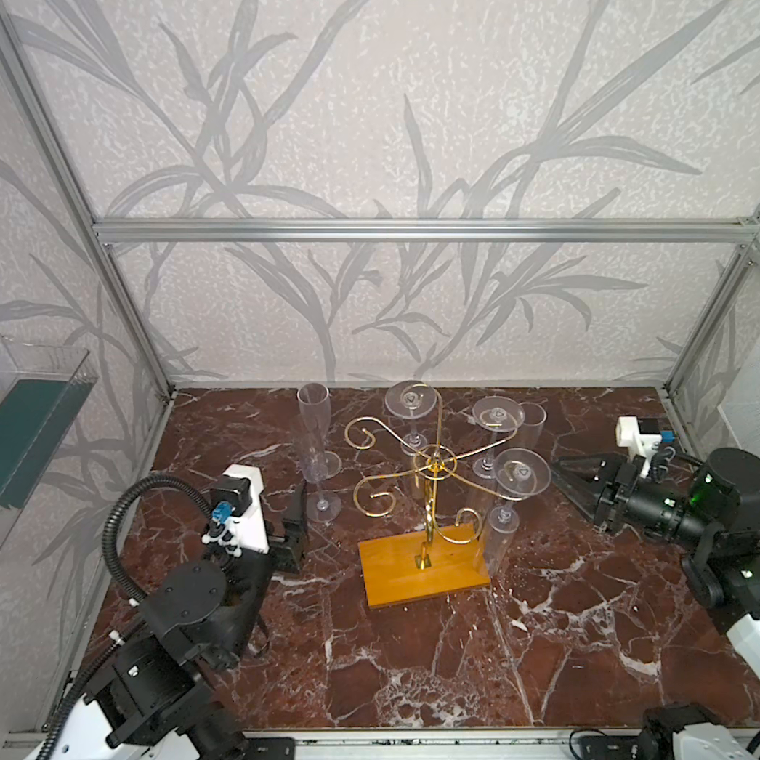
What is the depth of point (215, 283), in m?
1.074
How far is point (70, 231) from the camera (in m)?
0.931
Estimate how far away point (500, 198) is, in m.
0.947
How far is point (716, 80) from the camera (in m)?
0.814
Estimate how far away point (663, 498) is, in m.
0.599
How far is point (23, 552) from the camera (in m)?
0.825
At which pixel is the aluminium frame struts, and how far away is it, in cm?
(111, 232), 96.0 cm
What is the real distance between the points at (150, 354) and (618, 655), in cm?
108.4
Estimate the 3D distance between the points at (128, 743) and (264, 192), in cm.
83.3
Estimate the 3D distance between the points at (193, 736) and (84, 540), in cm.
49.3
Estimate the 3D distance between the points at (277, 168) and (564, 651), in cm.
92.8
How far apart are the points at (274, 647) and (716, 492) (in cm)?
67.8
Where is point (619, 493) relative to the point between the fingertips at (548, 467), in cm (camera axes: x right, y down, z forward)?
5.2, 2.3, -8.8
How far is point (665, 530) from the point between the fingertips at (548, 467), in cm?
14.8
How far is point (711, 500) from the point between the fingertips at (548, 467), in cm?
18.5
